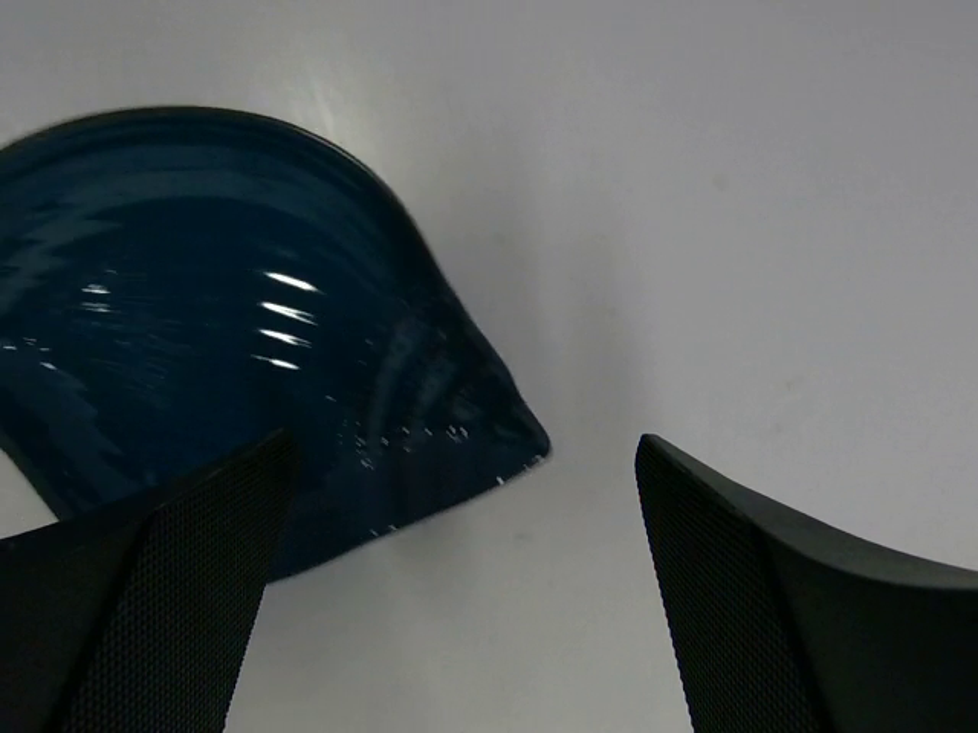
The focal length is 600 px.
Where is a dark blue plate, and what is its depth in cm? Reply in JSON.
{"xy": [219, 283], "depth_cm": 20.3}
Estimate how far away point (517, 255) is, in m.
0.254
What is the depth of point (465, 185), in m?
0.240
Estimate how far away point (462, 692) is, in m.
0.294
